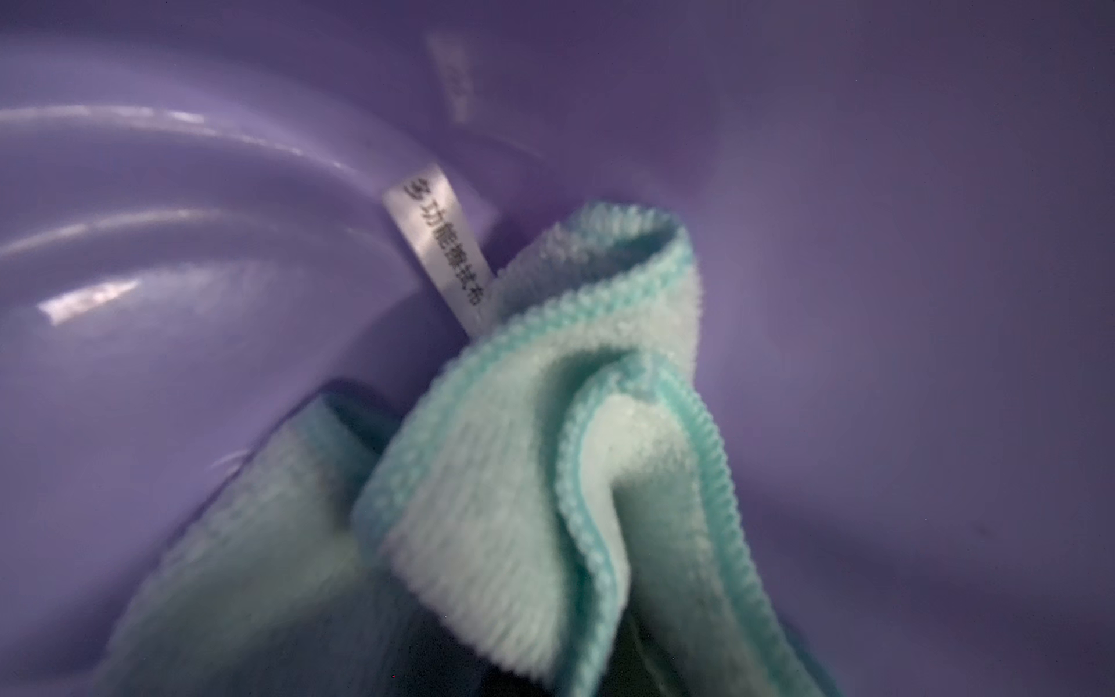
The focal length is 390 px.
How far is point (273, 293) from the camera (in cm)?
7.6
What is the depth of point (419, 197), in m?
0.079
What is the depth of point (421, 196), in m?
0.079
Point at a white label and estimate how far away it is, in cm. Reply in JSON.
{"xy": [424, 207], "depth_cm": 8.0}
